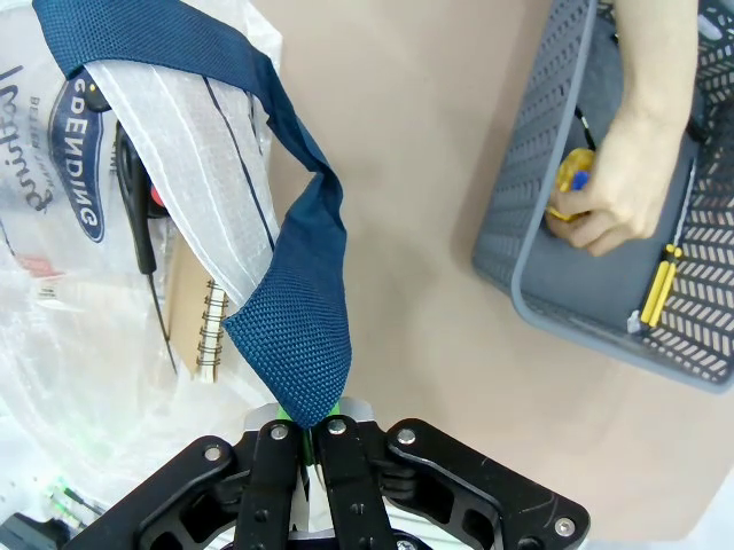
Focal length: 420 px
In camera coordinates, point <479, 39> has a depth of 31 cm.
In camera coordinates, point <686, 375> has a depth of 21 cm.
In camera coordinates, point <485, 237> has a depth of 30 cm.
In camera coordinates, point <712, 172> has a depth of 28 cm.
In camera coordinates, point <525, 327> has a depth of 34 cm.
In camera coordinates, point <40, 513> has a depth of 47 cm.
